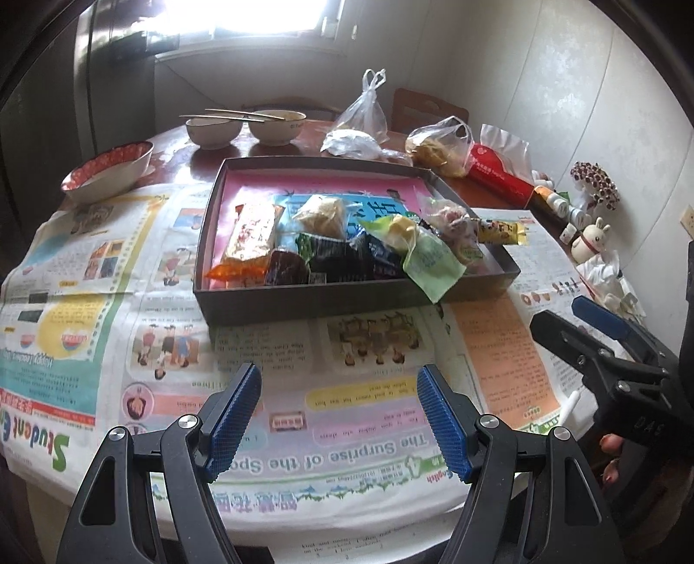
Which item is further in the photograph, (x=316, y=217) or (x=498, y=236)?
(x=498, y=236)

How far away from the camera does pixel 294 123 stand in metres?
0.400

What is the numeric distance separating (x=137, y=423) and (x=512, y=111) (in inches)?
54.61

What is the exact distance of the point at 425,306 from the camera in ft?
0.765

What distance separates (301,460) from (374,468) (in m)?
0.044

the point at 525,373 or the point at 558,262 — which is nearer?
the point at 525,373

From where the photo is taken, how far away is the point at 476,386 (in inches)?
7.38

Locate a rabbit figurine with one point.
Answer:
(590, 241)

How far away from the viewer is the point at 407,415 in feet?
0.541

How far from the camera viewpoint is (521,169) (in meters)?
0.447

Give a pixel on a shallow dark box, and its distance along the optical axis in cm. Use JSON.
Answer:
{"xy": [303, 299], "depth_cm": 17.9}

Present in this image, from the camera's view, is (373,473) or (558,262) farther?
(558,262)

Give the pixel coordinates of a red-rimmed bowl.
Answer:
(108, 172)

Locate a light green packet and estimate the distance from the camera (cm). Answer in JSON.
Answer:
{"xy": [427, 256], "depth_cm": 19.8}

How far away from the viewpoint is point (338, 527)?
0.110 metres

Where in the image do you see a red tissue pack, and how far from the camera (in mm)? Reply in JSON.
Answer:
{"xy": [498, 172], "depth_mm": 467}

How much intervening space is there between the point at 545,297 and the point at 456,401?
0.314 metres

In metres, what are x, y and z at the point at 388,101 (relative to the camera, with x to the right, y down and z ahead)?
(0.240, -1.011, 1.100)

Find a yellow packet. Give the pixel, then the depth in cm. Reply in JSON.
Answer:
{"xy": [500, 231], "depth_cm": 24.5}

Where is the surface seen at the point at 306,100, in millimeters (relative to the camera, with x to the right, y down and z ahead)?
(-168, -927, 1012)

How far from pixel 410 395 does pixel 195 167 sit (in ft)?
1.409

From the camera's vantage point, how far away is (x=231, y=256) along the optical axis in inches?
7.26

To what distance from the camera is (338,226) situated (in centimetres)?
22.5
